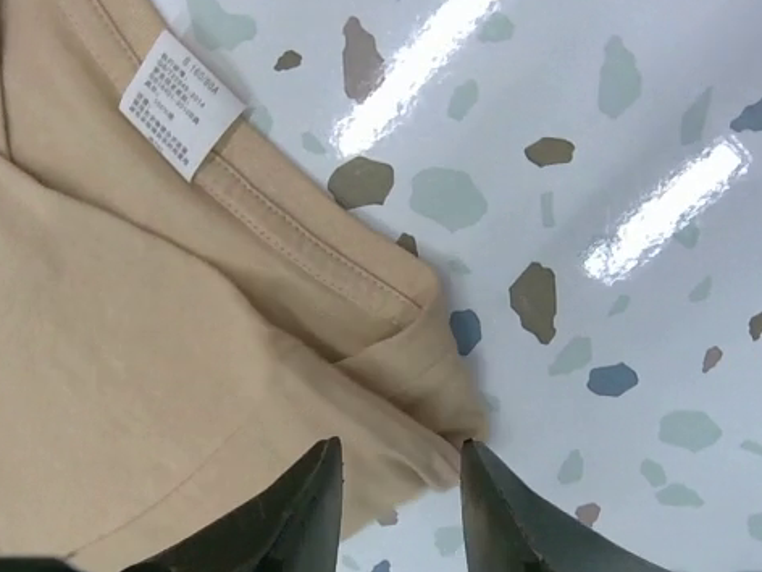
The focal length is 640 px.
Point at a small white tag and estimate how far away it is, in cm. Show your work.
Location: (175, 102)
Opposite edges: (139, 67), (216, 143)
Size in pixels = √((216 − 139)² + (143 − 67)²) = 108 px
True size ≈ 3.2 cm
Depth = focal length × true size / size in pixels = 640 × 3.2 / 108 = 19.0 cm
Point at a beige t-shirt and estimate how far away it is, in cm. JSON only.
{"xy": [118, 341], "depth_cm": 23.3}
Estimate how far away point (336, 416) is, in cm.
21.8
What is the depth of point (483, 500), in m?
0.115
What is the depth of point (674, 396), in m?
0.206
